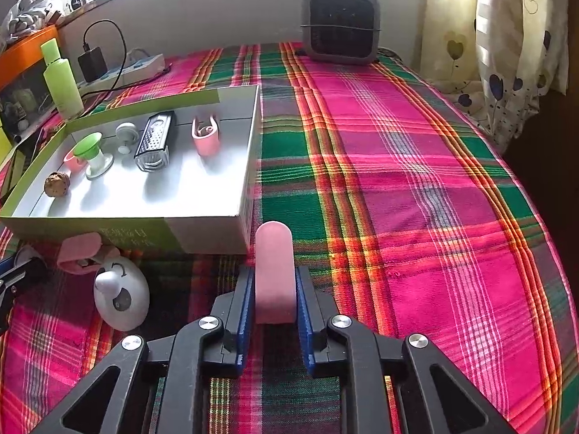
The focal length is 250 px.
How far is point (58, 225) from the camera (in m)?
0.12
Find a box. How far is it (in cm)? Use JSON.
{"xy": [194, 204], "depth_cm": 16.5}
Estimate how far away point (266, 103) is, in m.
0.25
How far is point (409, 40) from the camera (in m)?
0.47
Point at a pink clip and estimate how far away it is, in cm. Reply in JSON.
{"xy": [205, 136], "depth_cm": 18.5}
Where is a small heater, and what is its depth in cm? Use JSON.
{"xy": [340, 13], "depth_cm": 27.0}
